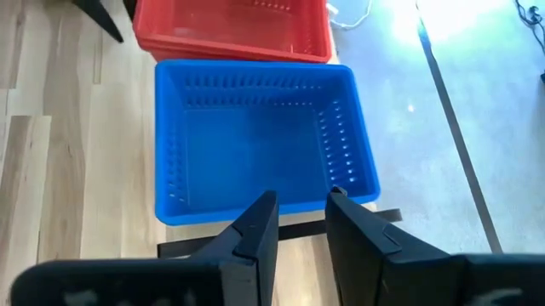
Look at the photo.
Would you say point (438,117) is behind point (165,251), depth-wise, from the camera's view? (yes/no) yes
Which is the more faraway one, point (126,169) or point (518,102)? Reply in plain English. Looks like point (518,102).
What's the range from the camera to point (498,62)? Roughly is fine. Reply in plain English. The depth is 6 ft.
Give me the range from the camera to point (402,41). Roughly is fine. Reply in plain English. Point (402,41) sits about 6 ft away.
